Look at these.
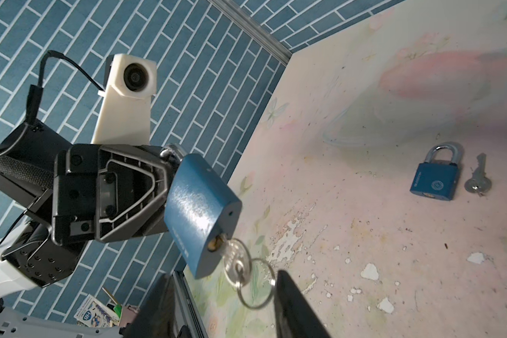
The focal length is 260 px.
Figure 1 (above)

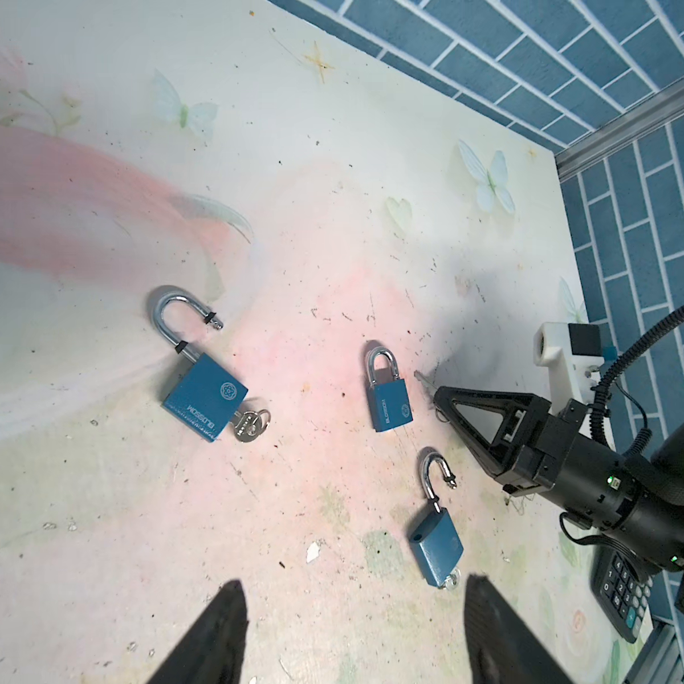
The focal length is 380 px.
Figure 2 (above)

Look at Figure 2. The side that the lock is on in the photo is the left.
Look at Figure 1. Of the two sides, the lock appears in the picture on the right.
